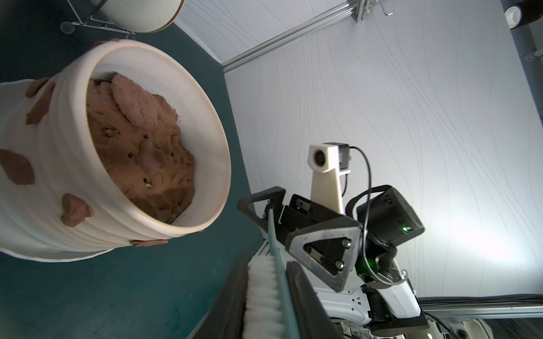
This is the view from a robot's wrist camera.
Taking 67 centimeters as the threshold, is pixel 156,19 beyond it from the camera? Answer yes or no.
No
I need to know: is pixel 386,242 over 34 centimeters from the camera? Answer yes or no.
No
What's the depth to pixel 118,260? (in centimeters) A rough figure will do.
27
